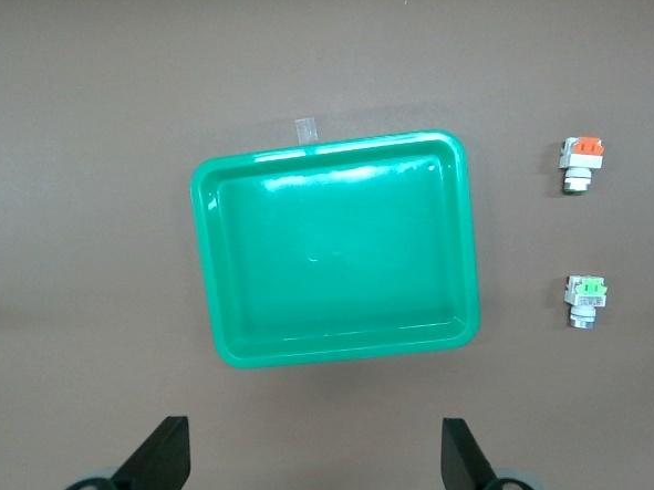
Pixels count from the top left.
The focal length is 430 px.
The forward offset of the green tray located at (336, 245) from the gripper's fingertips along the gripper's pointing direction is 38.7 centimeters.
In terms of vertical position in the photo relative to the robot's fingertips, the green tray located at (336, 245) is further up.
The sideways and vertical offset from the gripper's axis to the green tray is 0.0 centimeters right and 5.5 centimeters up.
